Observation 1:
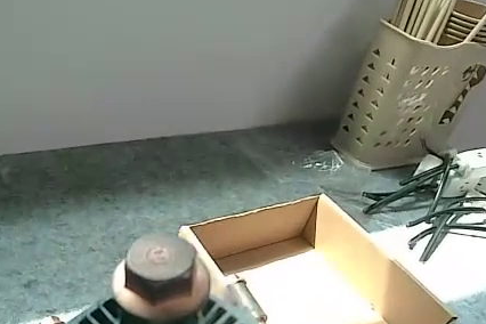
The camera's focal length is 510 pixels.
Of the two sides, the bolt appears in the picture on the left.
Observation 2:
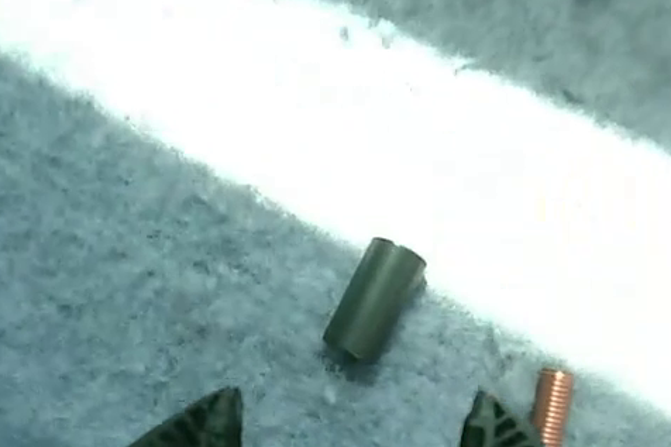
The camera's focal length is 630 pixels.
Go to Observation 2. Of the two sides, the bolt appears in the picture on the right.
